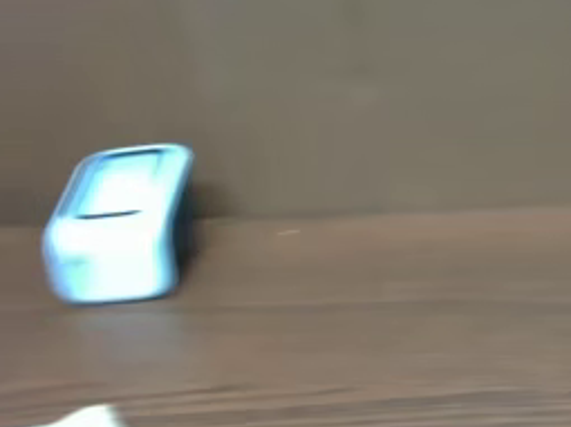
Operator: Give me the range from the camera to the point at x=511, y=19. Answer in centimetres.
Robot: Approx. 54.8 cm.
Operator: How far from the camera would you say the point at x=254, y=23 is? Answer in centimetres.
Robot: Approx. 62.3 cm.
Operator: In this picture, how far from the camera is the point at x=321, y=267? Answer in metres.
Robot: Approx. 0.576 m.
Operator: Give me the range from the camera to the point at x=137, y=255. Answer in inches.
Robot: Approx. 22.3 in.
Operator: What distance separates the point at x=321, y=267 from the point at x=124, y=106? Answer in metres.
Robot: Approx. 0.260 m.
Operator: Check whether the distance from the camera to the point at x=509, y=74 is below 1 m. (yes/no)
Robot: Yes.
